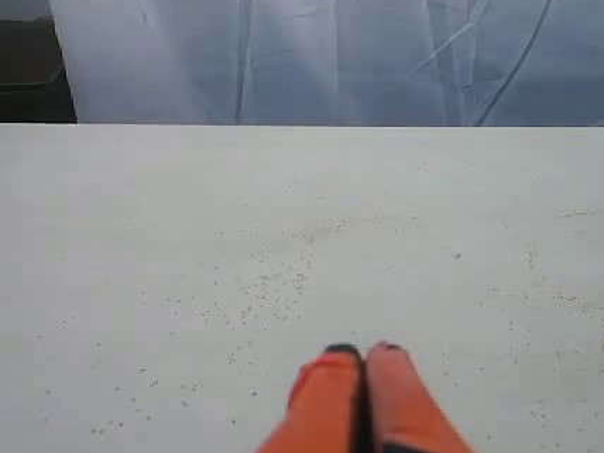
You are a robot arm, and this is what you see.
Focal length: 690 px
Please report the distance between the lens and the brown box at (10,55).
35.1 inches.
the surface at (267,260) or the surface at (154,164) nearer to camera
The surface at (267,260).
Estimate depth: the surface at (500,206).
21.5 inches.
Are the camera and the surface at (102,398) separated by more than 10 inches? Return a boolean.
True
